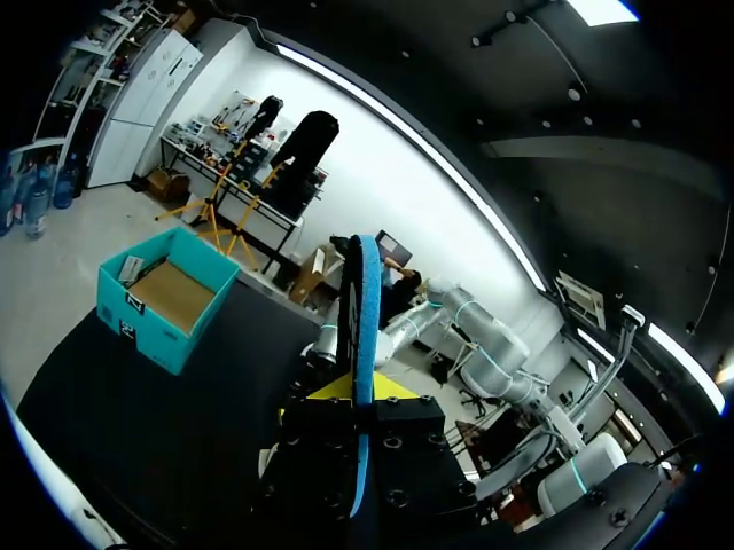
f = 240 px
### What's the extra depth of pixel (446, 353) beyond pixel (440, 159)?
approx. 165 cm

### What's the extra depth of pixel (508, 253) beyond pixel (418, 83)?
approx. 148 cm

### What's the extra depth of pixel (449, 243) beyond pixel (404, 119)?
approx. 109 cm

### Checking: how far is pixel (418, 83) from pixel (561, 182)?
approx. 219 cm

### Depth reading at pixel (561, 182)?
approx. 212 cm

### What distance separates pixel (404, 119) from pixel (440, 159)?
approx. 70 cm

